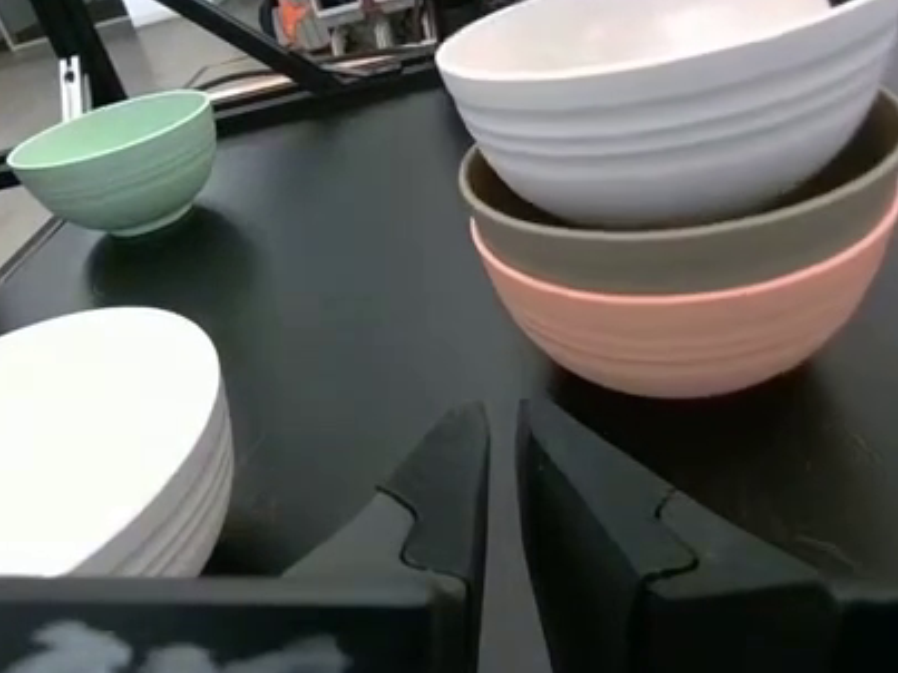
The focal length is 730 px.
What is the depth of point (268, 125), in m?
0.71
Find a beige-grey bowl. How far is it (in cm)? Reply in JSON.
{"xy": [740, 252], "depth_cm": 20.5}
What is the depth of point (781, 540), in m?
0.22
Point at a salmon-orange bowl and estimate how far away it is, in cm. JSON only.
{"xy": [660, 346], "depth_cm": 23.0}
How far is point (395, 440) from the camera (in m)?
0.30
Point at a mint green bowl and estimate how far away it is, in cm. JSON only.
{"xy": [116, 168], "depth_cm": 48.0}
